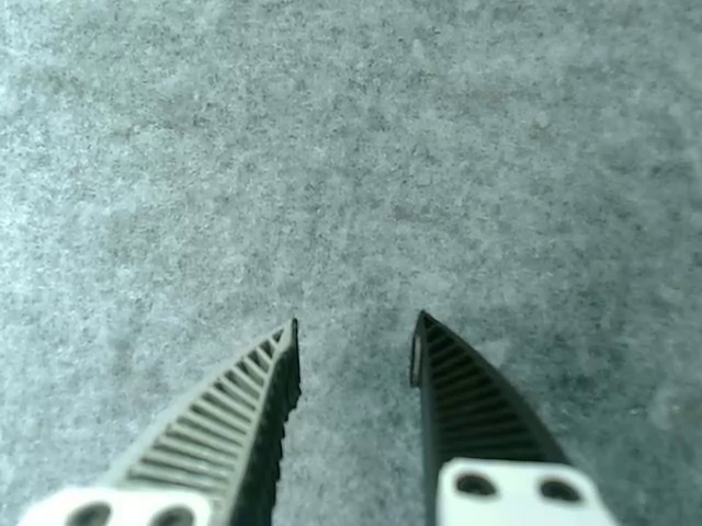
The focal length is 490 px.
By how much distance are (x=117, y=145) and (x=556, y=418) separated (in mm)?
145

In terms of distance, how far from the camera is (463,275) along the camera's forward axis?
5.22 inches

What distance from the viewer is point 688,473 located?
11.7 centimetres

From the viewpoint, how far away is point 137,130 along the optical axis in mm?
150

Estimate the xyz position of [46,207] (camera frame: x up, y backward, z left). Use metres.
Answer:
(0.018, -0.149, 0.091)

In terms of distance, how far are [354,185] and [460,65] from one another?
0.05 meters

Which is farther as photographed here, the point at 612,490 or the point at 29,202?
the point at 29,202

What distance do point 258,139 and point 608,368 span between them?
11.3 centimetres

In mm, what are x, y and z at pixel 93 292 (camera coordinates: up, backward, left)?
(-7, -142, 73)

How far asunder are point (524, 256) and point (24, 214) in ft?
0.48

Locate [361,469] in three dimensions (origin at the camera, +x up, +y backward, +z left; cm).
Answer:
(-5.1, -12.5, -0.3)

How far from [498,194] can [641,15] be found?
6.8cm

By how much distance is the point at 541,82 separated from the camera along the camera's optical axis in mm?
141

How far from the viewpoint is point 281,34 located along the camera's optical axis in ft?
0.49

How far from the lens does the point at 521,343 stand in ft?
0.42

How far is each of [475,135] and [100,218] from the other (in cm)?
11.2

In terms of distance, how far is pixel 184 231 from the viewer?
0.14m

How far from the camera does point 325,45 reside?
0.15 metres

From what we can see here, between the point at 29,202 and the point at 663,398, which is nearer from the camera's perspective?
the point at 663,398

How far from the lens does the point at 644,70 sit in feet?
0.46

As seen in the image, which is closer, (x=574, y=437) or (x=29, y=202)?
(x=574, y=437)
